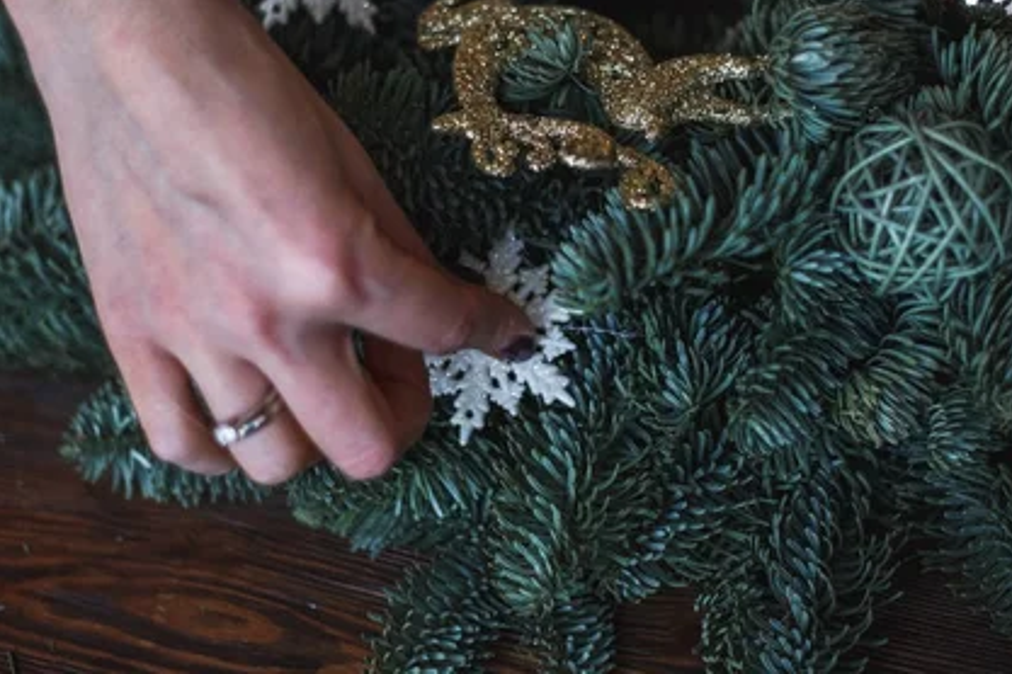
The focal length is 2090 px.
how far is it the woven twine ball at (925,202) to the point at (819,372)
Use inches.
2.7 in
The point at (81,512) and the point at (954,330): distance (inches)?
11.8 in
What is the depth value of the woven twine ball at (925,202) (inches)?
22.3 in
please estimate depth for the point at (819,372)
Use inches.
23.8 in
